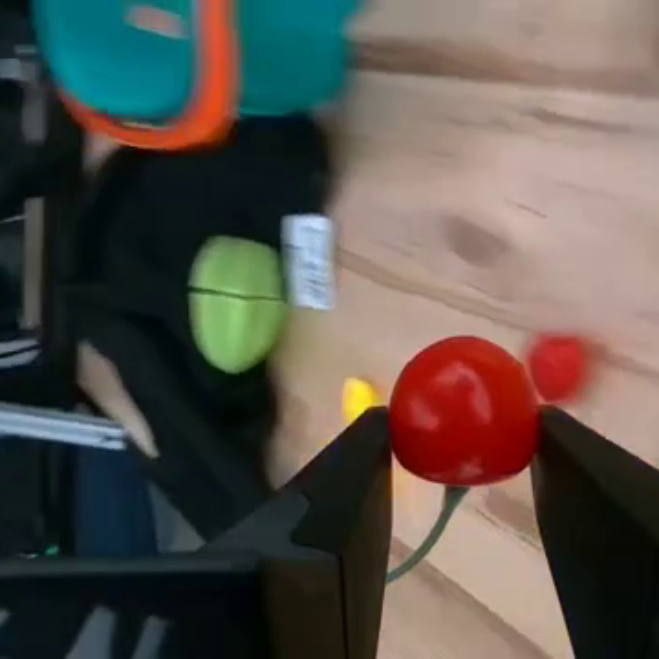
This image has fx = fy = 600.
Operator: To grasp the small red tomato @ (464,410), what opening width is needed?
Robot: About 2.4 cm.
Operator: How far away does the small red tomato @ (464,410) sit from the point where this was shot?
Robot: Close to 9.2 cm.
